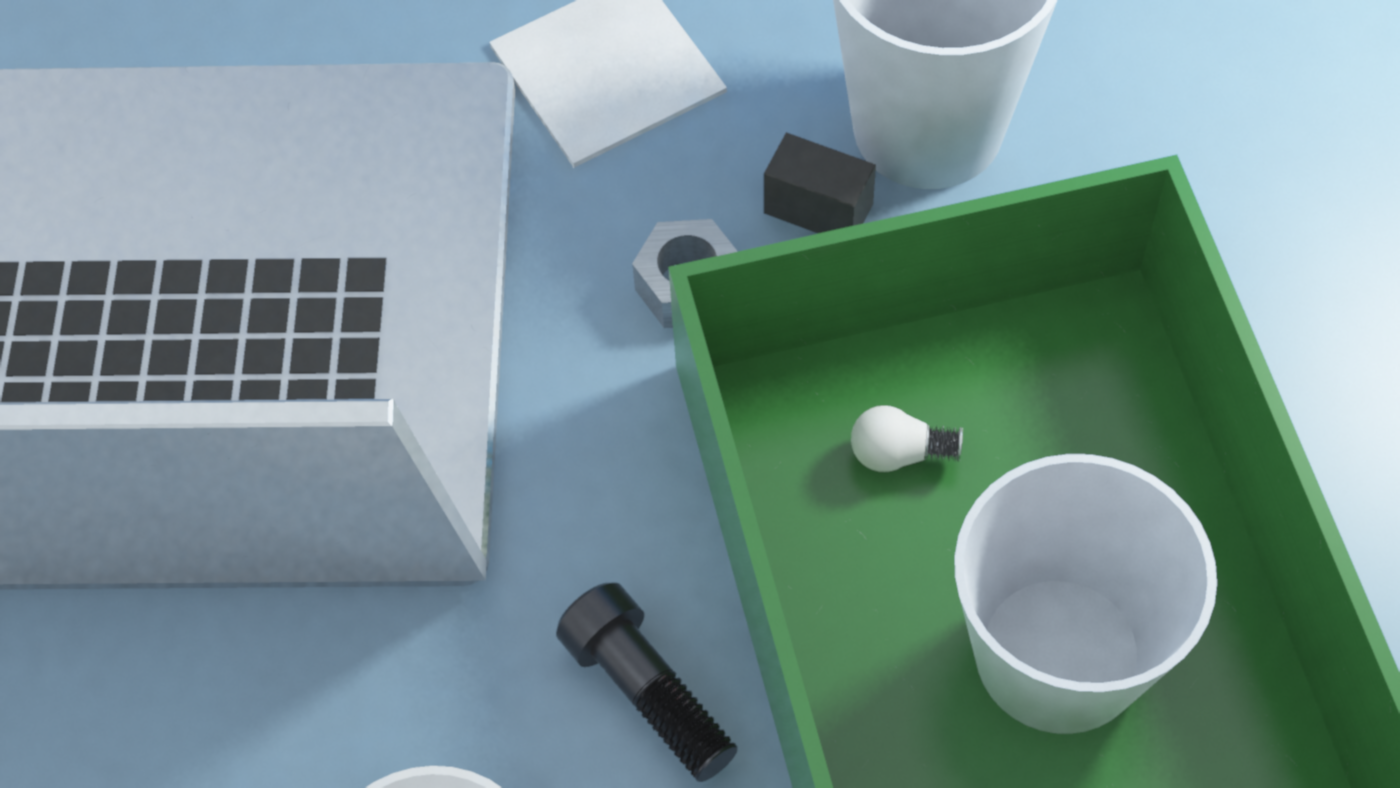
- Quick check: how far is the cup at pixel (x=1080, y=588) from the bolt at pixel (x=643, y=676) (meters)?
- 0.169 m
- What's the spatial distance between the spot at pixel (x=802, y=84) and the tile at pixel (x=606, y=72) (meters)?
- 0.085 m
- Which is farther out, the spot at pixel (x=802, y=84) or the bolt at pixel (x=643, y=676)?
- the spot at pixel (x=802, y=84)
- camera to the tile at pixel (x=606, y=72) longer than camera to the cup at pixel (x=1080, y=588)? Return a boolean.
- true
